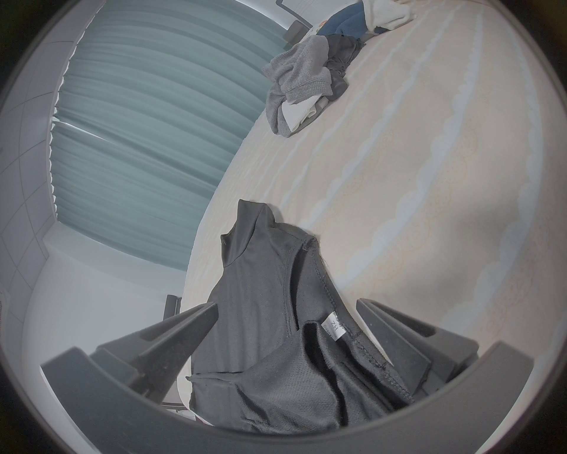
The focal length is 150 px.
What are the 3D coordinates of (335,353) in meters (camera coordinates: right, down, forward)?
(0.038, 0.091, 0.087)

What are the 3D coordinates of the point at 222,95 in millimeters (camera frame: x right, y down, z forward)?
(-524, -1138, 1016)

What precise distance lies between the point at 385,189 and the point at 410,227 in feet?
0.131

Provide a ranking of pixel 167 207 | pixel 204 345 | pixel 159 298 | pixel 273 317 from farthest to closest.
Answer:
pixel 159 298 → pixel 167 207 → pixel 204 345 → pixel 273 317

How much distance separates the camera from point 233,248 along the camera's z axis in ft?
1.038

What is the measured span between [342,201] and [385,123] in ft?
0.333

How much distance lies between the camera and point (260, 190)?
13.24 inches

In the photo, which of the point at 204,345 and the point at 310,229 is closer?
the point at 310,229

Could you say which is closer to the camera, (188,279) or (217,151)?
(188,279)

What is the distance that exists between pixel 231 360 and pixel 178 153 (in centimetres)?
167.2

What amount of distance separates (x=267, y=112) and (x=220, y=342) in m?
0.549

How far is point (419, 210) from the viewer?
0.086 metres

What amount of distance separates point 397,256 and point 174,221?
2.149m

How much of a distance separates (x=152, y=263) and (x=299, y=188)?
2.846 metres

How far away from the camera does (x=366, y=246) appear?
0.113 meters

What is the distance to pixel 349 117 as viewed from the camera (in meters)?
0.175

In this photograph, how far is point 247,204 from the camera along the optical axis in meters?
0.317

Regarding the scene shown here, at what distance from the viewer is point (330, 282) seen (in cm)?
12.4

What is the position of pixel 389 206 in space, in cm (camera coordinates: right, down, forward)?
(8.5, -1.7, 10.7)

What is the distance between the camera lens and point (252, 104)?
44.59 inches

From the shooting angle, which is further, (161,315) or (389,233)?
(161,315)

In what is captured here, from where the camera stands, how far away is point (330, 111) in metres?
0.219

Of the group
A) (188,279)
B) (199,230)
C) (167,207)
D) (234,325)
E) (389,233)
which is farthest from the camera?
(167,207)
